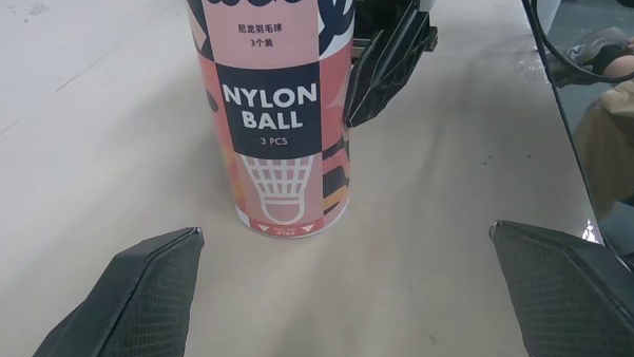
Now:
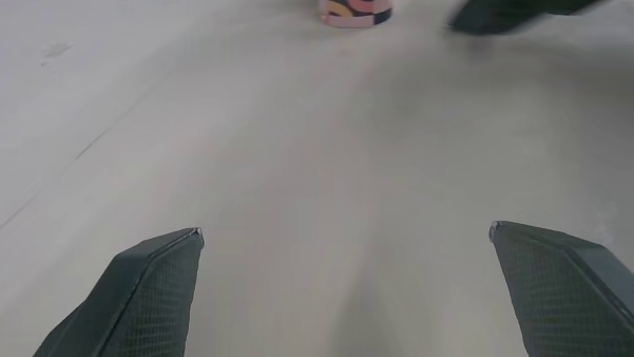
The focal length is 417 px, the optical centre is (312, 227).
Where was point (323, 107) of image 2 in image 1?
hidden
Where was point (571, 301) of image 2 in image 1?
on the gripper
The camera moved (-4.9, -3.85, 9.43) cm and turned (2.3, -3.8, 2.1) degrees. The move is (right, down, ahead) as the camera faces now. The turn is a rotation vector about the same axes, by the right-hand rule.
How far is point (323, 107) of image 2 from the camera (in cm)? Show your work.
Match in image 1: hidden, so can't triangulate
Depth by eye ~ 26.2 cm
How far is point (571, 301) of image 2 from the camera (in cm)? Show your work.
Match in image 1: it moves with the camera, so can't triangulate
Depth by eye ~ 7.0 cm
